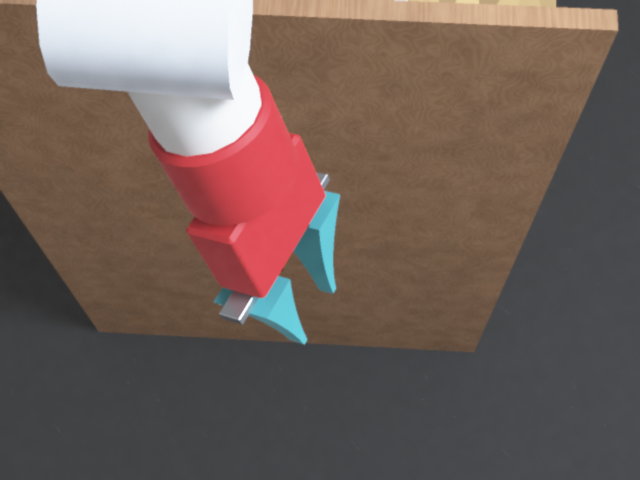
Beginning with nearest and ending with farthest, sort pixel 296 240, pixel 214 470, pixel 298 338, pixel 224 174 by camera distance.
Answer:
pixel 224 174 < pixel 296 240 < pixel 298 338 < pixel 214 470

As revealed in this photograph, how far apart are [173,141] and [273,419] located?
115.5 centimetres

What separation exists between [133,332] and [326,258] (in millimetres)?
1070

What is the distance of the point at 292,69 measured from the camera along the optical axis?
0.901 meters

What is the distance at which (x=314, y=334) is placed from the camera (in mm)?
1615

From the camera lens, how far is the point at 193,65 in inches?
17.69

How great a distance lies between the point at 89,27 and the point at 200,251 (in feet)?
0.544

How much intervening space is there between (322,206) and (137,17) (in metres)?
0.218

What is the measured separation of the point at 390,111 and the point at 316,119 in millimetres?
74

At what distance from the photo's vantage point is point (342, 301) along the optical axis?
1461 mm

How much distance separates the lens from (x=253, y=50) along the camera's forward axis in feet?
2.875

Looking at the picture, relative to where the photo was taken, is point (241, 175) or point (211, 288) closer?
point (241, 175)

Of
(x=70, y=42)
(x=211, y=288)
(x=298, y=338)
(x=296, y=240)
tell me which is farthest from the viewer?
(x=211, y=288)

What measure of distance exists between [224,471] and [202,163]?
114.7cm

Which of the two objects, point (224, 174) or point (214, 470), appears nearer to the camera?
point (224, 174)

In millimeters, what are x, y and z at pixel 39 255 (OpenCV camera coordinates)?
(-478, 26, 1726)

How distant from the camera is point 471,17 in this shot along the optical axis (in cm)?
82.4

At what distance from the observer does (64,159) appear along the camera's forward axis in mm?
1093

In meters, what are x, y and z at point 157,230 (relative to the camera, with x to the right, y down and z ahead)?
(-0.202, -0.012, 1.260)

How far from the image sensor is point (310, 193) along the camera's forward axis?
60.2cm

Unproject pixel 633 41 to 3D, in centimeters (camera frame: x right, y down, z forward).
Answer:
(58.2, -36.9, 188.0)

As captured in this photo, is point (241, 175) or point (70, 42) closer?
point (70, 42)

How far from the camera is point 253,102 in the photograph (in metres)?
0.512
